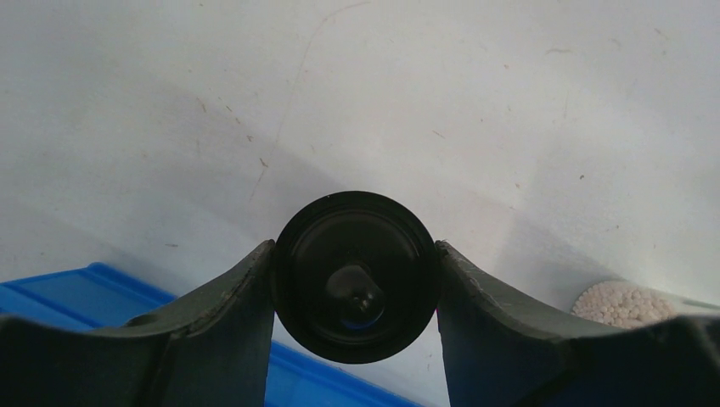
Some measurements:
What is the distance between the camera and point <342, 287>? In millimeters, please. 95
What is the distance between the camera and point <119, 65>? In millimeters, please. 263
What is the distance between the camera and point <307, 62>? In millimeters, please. 261
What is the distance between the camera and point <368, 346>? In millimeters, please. 128
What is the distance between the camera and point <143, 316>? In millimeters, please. 74
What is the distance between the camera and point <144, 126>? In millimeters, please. 262
